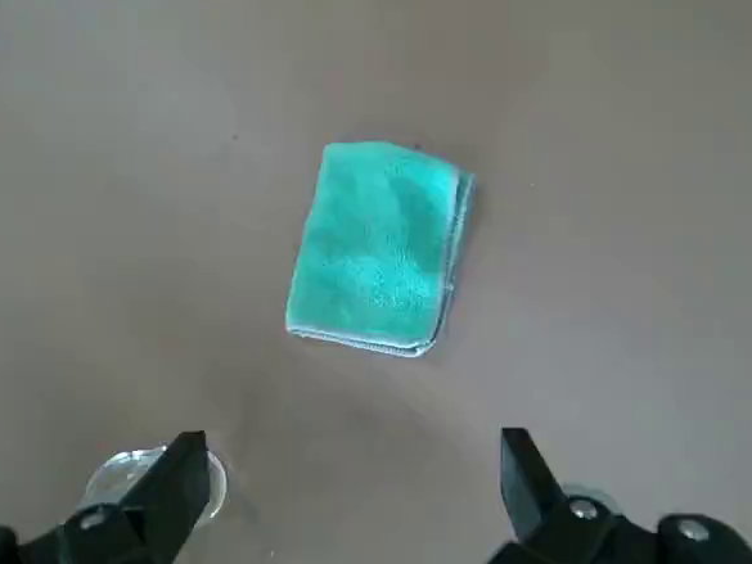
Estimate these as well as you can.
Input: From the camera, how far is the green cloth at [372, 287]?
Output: roughly 35.5 centimeters
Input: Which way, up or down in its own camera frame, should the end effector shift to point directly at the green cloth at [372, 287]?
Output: up
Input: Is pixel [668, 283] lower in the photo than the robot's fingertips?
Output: no
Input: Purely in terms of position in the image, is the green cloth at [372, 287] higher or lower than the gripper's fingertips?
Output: higher
